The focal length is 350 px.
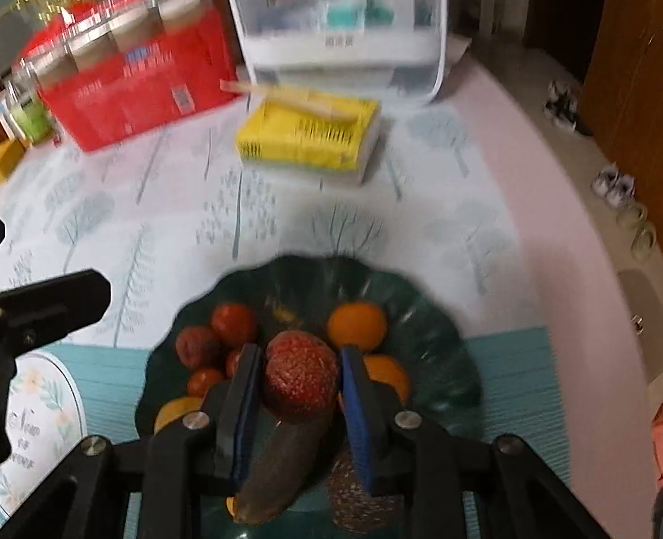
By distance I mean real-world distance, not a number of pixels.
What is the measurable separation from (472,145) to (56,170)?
635 millimetres

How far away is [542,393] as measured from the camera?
21.9cm

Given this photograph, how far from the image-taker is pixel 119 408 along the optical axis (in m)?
0.233

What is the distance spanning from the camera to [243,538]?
17.0 cm

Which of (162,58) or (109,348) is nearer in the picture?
(109,348)

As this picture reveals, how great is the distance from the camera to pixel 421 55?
0.332 m

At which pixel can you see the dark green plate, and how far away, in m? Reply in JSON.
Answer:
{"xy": [446, 373], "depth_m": 0.218}

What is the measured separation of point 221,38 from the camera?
36.8 centimetres

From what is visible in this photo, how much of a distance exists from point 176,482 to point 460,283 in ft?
0.857

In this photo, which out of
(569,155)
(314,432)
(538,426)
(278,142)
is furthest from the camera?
(569,155)

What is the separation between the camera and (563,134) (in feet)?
4.803

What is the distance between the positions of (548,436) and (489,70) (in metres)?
2.327

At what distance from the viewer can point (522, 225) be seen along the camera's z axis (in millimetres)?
300

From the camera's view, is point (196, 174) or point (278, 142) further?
point (196, 174)

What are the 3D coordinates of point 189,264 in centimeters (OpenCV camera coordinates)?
(-13.3, -0.4, 30.5)

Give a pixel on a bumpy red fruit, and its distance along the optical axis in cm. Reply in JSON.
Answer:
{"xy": [300, 376], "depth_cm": 10.7}

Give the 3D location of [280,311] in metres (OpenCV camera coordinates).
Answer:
(-0.036, 0.030, 0.242)

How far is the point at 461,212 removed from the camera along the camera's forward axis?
0.312 metres

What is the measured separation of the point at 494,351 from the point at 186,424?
23.5 cm
